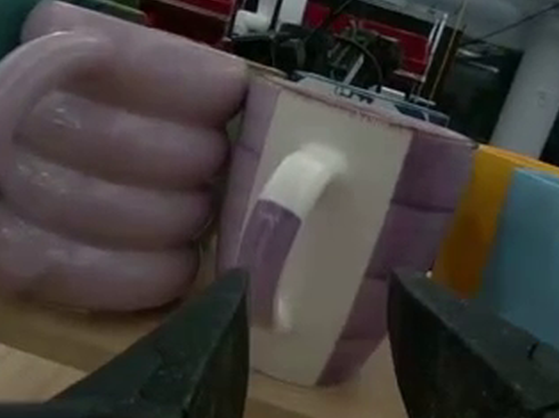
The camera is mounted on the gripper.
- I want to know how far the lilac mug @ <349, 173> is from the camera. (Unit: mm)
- 179 millimeters.
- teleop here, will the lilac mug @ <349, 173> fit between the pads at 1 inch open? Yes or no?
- No.
